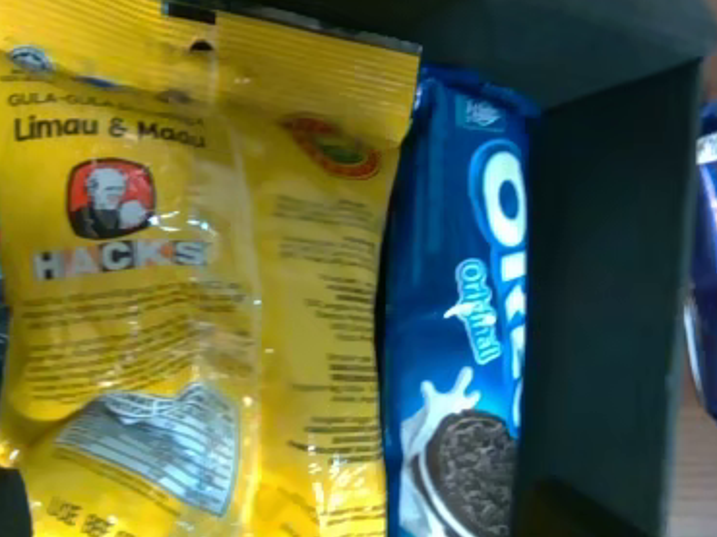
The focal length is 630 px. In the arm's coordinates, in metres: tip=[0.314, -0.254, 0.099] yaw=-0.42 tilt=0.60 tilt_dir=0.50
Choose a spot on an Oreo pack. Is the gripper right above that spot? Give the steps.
Oreo pack: at (458, 233)
Spot straight below the gripper: (129, 394)
Error right in the picture ~ 0.091 m
Error up in the picture ~ 0.051 m
Picture right, in the arm's axes = (cos(yaw), sin(yaw)) = (cos(-0.42), sin(-0.42)) = (0.913, -0.408)
Picture up, in the arm's axes = (-sin(yaw), cos(yaw)) = (0.408, 0.913)
Move = error right * picture right + error up * picture up = 0.091 * (0.913, -0.408) + 0.051 * (0.408, 0.913) = (0.104, 0.009) m
Target = tip + move = (0.314, -0.254) + (0.104, 0.009) = (0.418, -0.245) m
Distance to move = sqrt(0.104**2 + 0.009**2) = 0.104 m
Lined up (within 0.02 m)? 0.104 >= 0.02, so no
